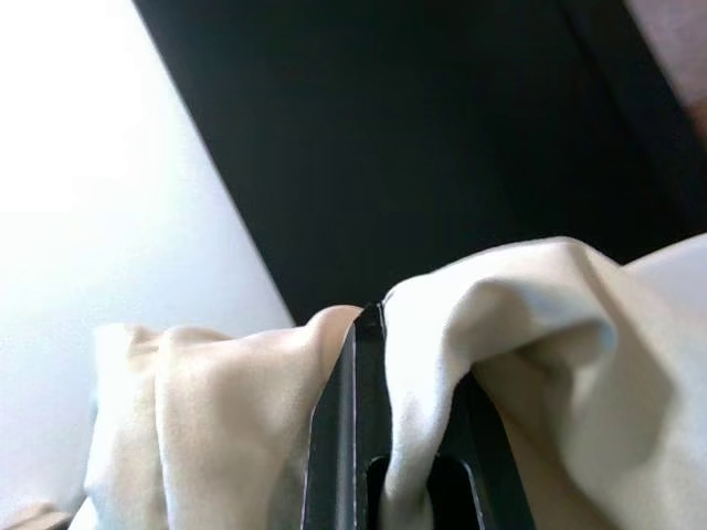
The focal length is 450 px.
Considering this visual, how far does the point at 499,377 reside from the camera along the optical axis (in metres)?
0.080

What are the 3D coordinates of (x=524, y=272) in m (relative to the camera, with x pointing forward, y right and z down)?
(0.072, 0.027, 0.002)

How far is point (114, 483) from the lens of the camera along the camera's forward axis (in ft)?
0.267

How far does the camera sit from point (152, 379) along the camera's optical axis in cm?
9.1

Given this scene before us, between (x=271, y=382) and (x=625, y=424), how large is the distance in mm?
62

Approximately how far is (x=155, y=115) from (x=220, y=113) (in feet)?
0.420

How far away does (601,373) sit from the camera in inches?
2.84

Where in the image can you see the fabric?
(486,363)

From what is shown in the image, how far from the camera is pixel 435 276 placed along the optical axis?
8.0 cm

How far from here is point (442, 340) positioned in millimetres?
66

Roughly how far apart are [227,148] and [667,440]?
92.2cm

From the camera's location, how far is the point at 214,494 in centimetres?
7.2

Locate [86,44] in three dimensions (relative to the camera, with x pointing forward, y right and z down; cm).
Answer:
(86.4, -51.8, -41.9)

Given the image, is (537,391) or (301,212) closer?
(537,391)

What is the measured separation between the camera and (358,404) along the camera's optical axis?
6.7cm

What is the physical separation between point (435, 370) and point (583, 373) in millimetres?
28

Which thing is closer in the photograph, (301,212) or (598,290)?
(598,290)
